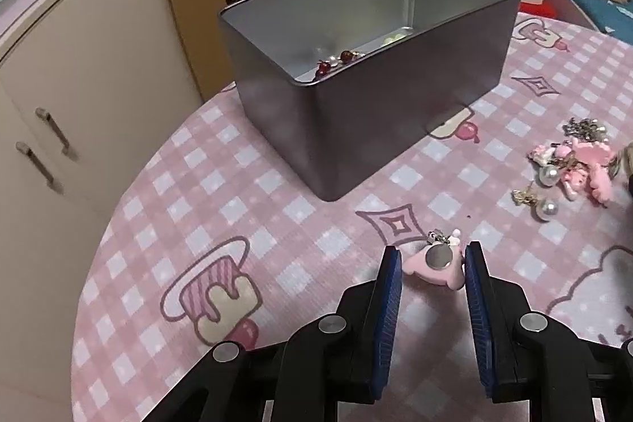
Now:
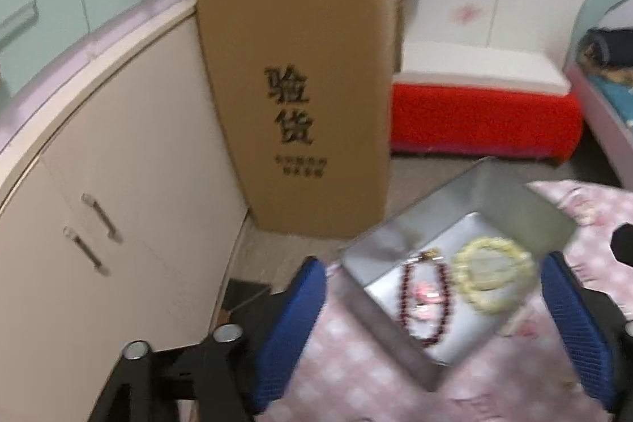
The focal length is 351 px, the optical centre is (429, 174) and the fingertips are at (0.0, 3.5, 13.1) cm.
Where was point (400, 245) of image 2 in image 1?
[321, 44]
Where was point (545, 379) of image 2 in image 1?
[493, 192]
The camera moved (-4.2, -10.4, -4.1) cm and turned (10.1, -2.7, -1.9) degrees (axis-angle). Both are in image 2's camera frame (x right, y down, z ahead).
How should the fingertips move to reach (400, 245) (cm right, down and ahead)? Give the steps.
In image 1: (321, 44)
Lens distortion: too large to triangulate
Estimated depth ~ 25.3 cm
Right of the camera = (x - centre x) * depth / focal length = (400 - 429) * 25.3 / 351 = -2.1 cm
Down from the camera = (y - centre y) * depth / focal length = (245 - 174) * 25.3 / 351 = 5.1 cm
From the fingertips = (right, down, depth) - fingertips = (-2.1, 5.1, 25.3) - (0.0, 3.5, 13.1) = (-2.1, 1.6, 12.2) cm
If I closed now, would that point be between the fingertips? no
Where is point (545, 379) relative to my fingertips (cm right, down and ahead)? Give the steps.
In image 1: (493, 192)
Lens distortion: too large to triangulate
Estimated depth ~ 20.7 cm
Right of the camera ~ 8.2 cm
Down from the camera ~ 14.4 cm
From the fingertips = (right, down, depth) - fingertips = (8.2, 14.4, 20.7) - (0.0, 3.5, 13.1) = (8.2, 10.9, 7.6) cm
If I closed now, would that point be between the fingertips? no
